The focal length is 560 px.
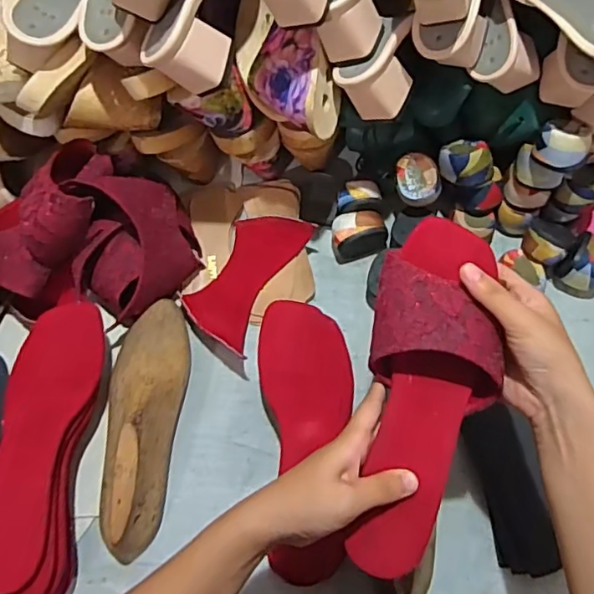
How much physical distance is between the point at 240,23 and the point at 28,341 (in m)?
0.39

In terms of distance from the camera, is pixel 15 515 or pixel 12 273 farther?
pixel 12 273

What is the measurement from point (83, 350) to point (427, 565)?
0.38 meters

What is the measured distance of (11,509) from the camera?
0.52 metres

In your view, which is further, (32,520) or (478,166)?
(478,166)

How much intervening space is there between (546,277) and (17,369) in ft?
1.85

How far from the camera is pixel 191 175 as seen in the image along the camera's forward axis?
673mm

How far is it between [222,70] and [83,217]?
0.21 metres

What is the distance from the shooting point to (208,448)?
613mm

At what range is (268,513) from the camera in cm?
38.7

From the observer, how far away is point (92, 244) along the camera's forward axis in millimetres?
608

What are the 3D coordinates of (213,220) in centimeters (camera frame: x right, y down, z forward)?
(-10.0, -9.6, 68.5)

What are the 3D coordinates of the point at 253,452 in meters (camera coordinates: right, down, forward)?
(-0.042, 0.154, 0.607)

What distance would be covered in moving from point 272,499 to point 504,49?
17.45 inches

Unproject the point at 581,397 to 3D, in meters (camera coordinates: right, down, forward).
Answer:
(0.183, 0.063, 0.365)

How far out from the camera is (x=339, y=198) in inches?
25.31

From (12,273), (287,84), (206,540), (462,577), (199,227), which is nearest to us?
(206,540)

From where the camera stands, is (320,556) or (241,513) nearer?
(241,513)

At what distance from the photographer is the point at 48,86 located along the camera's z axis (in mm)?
516

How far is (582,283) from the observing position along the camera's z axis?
59.8 cm

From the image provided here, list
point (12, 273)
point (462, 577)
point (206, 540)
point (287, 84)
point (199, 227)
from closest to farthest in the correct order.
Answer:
point (206, 540)
point (287, 84)
point (462, 577)
point (12, 273)
point (199, 227)

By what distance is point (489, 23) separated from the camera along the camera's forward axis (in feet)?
1.70

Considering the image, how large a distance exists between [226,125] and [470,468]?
427 millimetres
